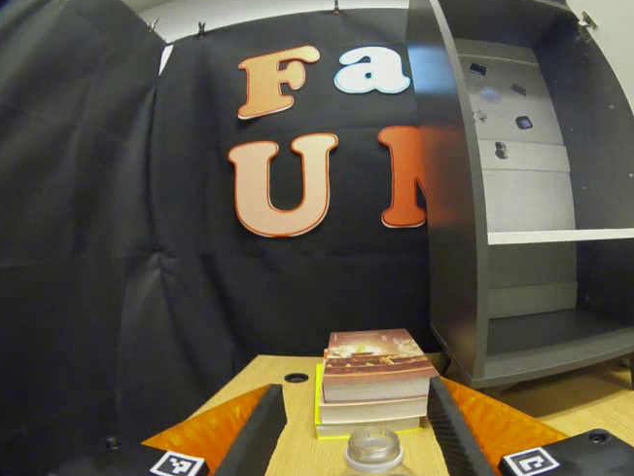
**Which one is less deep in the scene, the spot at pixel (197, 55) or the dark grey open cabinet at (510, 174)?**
the dark grey open cabinet at (510, 174)

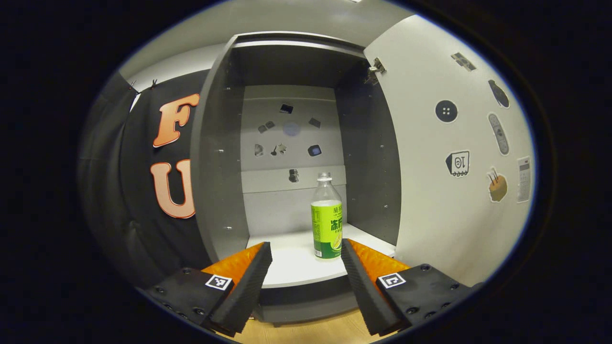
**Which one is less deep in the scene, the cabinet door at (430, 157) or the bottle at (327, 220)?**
the cabinet door

